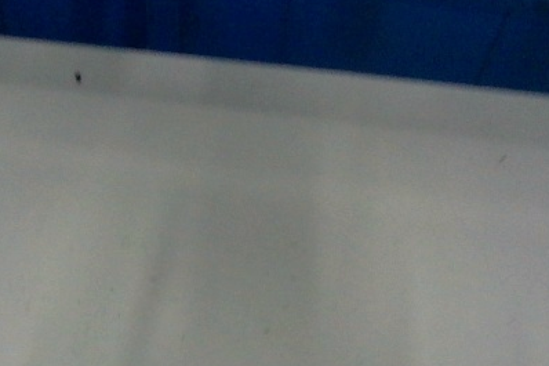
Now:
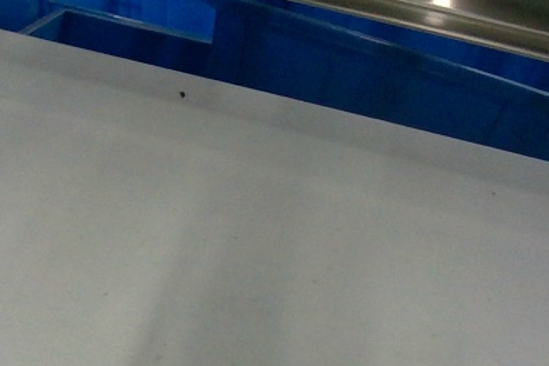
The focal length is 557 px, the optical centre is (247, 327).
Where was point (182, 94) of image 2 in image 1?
[78, 77]
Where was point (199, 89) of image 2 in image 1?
[99, 65]
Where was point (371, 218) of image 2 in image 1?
[339, 221]
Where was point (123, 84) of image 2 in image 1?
[2, 76]
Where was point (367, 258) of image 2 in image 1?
[337, 283]
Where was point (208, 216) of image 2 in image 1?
[118, 251]
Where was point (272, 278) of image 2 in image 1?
[208, 333]
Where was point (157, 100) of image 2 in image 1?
[47, 91]
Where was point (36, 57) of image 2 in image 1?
out of view
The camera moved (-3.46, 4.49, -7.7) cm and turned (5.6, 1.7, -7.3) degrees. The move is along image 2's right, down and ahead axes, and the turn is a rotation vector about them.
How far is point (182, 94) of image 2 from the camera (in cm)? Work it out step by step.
Same point in image 1: (78, 77)
Lens distortion: small
With the camera's turn undone = (78, 77) rotated by (-5.6, -1.7, 7.3) degrees = (96, 118)
Disparity in x = 96 − 182 = -86 px
Pixels from centre = 96 − 247 = -151 px
Depth = (focal length × move right − pixels from centre × move ahead) ÷ disparity = (557 × (-3.46) − (-151) × (-7.7)) ÷ (-86) = (-1927.22 − 1162.7) ÷ (-86) = -3089.92 ÷ (-86) = 35.9 cm
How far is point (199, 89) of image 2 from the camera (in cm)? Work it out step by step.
Same point in image 1: (99, 65)
Lens distortion: small
With the camera's turn undone = (99, 65) rotated by (-5.6, -1.7, 7.3) degrees = (118, 110)
Disparity in x = 118 − 199 = -81 px
Pixels from centre = 118 − 247 = -129 px
Depth = (focal length × move right − pixels from centre × move ahead) ÷ disparity = (557 × (-3.46) − (-129) × (-7.7)) ÷ (-81) = (-1927.22 − 993.3) ÷ (-81) = -2920.52 ÷ (-81) = 36.1 cm
